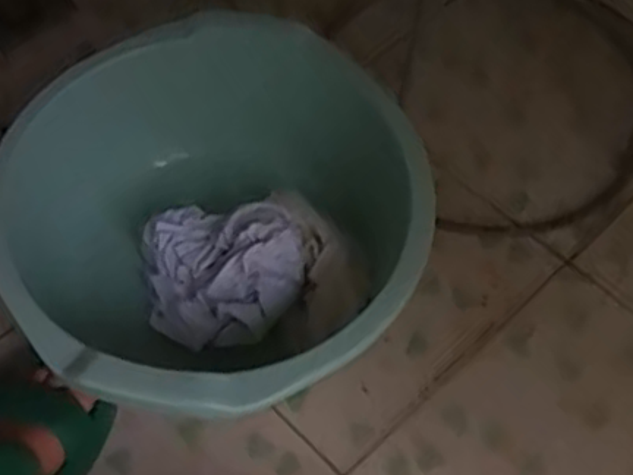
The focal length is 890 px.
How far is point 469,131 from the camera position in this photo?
96.4cm

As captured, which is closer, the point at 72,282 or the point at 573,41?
the point at 72,282

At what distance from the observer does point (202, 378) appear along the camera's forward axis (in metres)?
0.643

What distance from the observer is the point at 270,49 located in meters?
0.837

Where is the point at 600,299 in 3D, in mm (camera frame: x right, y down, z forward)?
(259, 57, 858)

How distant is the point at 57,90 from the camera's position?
77.6 cm

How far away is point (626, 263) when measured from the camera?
87.5cm

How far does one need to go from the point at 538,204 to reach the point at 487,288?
0.111 meters

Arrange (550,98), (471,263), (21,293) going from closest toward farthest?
1. (21,293)
2. (471,263)
3. (550,98)

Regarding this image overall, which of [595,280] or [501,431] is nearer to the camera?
[501,431]

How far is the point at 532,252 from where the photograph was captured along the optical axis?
2.887 ft

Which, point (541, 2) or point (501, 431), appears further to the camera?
point (541, 2)

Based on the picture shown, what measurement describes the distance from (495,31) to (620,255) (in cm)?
31.6

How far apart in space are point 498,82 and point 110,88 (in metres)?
0.448

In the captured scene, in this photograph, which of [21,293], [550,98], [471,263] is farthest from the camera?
[550,98]

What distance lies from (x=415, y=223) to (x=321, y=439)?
0.658 ft

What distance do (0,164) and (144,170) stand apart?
0.141 meters

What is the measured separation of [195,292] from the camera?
79.4 centimetres

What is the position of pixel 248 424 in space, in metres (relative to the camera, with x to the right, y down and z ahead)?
(-0.059, 0.159, 0.762)

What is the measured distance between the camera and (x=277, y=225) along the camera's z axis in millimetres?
780

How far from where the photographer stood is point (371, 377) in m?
0.800

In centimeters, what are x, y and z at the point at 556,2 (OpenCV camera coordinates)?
(27.4, -27.2, 105.7)

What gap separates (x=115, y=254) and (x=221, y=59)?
0.210m
